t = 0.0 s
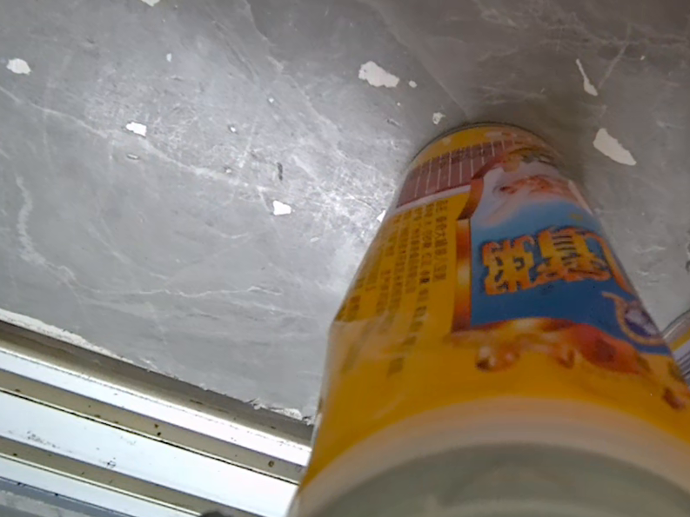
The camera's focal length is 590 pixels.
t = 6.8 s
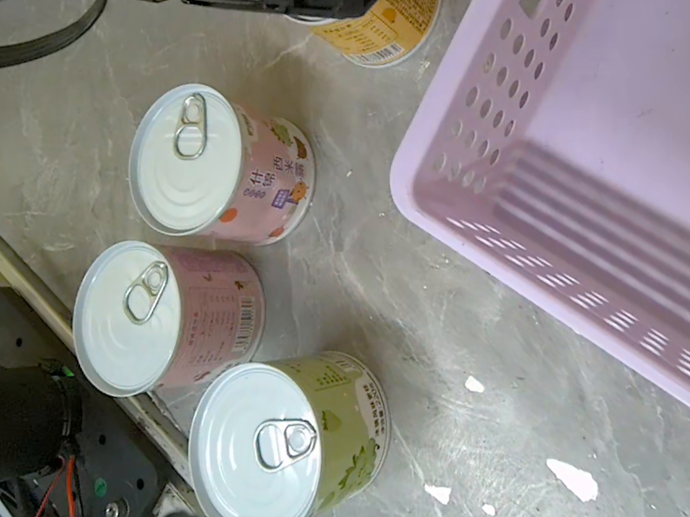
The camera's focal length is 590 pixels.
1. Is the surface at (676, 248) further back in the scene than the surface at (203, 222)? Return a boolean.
false
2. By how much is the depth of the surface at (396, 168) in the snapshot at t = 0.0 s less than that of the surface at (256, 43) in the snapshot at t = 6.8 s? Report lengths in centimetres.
19.1 cm
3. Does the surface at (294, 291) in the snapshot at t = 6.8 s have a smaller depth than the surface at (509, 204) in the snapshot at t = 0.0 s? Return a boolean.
false
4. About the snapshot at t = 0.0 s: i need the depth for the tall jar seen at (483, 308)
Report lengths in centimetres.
8.8 cm
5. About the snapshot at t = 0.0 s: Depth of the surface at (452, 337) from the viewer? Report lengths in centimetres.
8.3 cm
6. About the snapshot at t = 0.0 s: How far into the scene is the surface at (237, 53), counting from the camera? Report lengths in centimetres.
19.1 cm
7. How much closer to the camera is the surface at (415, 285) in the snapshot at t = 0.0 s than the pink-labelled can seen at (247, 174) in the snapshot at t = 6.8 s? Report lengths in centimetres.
20.8 cm
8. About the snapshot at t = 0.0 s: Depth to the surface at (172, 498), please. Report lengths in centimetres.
27.0 cm
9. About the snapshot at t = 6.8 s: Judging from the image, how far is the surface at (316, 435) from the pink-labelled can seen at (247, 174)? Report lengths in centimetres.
12.4 cm
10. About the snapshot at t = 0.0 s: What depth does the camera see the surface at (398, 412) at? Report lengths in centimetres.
7.3 cm
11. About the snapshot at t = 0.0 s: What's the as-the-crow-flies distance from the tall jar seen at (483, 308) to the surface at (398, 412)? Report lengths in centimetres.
2.3 cm
